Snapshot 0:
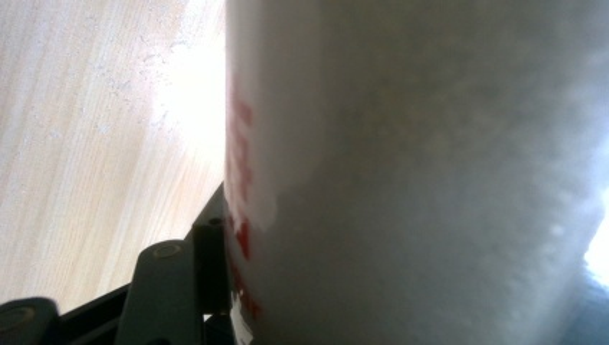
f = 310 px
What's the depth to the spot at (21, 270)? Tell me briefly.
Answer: Approximately 6.3 inches.
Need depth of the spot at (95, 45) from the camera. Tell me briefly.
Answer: 6.3 inches, roughly.
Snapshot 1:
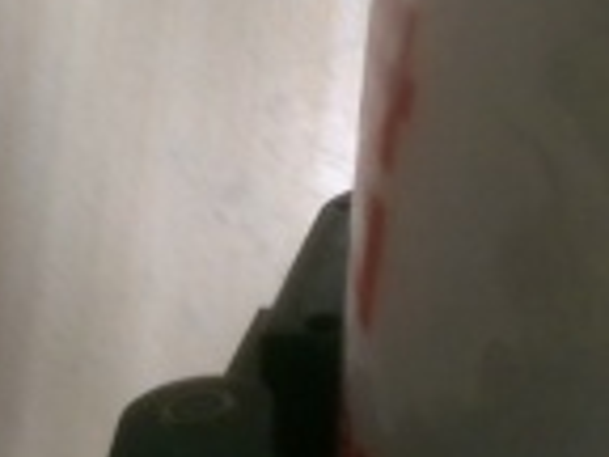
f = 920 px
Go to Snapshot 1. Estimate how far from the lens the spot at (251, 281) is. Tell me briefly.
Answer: About 8.7 inches from the camera.
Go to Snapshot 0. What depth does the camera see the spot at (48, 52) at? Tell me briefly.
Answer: Roughly 5.5 inches from the viewpoint.
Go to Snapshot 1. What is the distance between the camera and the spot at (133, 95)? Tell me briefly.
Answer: About 7.4 inches.
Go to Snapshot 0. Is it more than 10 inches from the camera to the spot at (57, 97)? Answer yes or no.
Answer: No
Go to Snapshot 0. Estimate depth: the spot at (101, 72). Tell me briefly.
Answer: Estimated at 6.6 inches.
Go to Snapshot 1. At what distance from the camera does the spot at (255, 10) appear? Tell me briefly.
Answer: Depth: 8.4 inches.
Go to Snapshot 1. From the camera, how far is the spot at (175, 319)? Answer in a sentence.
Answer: It's about 8.0 inches away.
